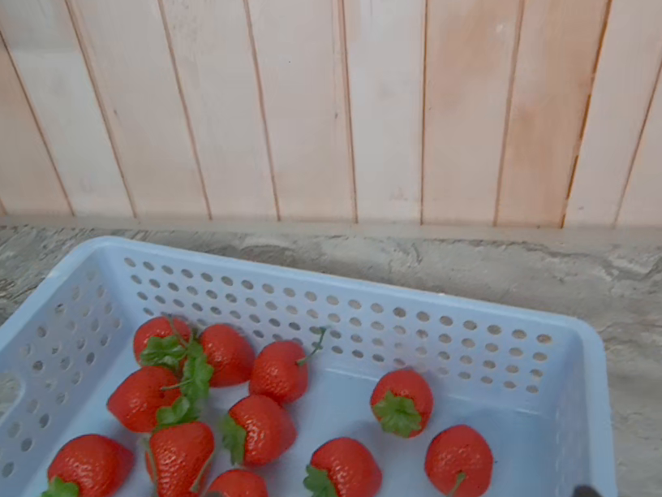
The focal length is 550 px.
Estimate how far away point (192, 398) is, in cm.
35.0
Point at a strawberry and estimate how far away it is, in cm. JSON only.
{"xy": [399, 401], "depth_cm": 34.0}
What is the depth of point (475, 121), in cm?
47.4
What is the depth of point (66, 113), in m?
0.493
